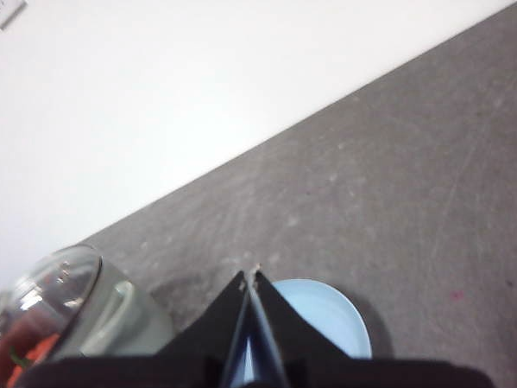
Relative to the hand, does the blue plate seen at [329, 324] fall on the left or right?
Right.
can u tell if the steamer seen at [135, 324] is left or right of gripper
Left.
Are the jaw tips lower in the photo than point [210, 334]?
No.
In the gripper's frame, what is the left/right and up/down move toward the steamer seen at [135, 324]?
Left: 10.5 centimeters, then down: 15.9 centimeters.
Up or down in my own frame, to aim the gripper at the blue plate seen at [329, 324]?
Down.
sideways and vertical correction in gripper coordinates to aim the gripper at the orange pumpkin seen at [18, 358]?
Left: 25.5 centimeters, then down: 24.1 centimeters.
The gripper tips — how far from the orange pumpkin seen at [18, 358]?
41.8 centimeters.
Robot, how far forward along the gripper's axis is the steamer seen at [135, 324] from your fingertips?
18.1 centimeters.
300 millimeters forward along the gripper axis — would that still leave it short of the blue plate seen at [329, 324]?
No.
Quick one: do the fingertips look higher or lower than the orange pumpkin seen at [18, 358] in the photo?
Higher.
